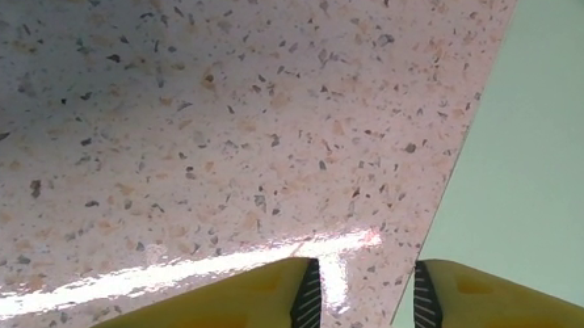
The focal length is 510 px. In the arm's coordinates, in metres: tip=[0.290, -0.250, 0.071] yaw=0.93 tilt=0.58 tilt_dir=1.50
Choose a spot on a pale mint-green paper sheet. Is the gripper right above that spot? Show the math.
Pale mint-green paper sheet: at (575, 95)
Where the gripper would land: (265, 183)
Gap right in the picture ≈ 0.123 m
Gap up in the picture ≈ 0.016 m
Picture right, in the arm's axes = (cos(yaw), sin(yaw)) = (cos(0.93), sin(0.93)) = (0.598, 0.802)
Picture up, in the arm's axes = (-sin(yaw), cos(yaw)) = (-0.802, 0.598)
Move = gap right × picture right + gap up × picture up = 0.123 × (0.598, 0.802) + 0.016 × (-0.802, 0.598) = (0.061, 0.108) m
Target = tip + move = (0.290, -0.250) + (0.061, 0.108) = (0.351, -0.142) m
Length of the move = √(0.061² + 0.108²) = 0.124 m
Lined up (within 0.02 m)? 0.124 ≥ 0.02, so no
